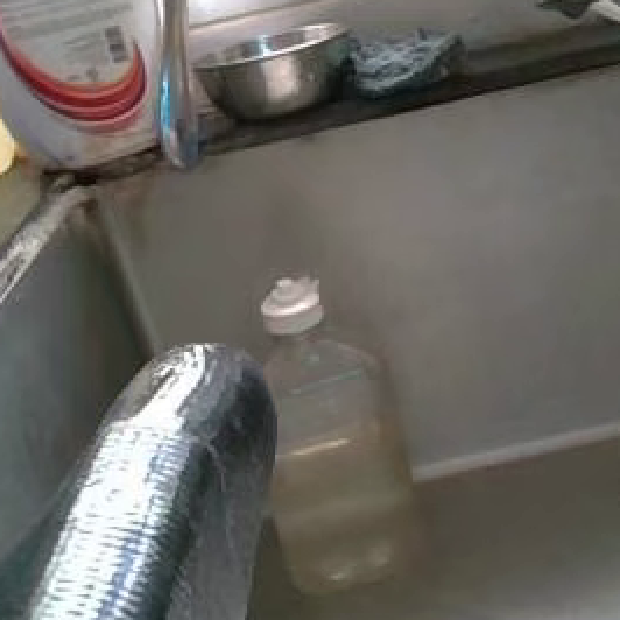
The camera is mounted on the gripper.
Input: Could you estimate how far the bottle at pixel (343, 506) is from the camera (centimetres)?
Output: It's about 50.3 cm away.
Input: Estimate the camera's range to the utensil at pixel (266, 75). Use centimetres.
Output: Approximately 47.3 cm.
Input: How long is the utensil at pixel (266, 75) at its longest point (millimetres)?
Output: Maybe 77 mm.
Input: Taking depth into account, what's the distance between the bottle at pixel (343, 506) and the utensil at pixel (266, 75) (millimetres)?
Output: It's about 230 mm.
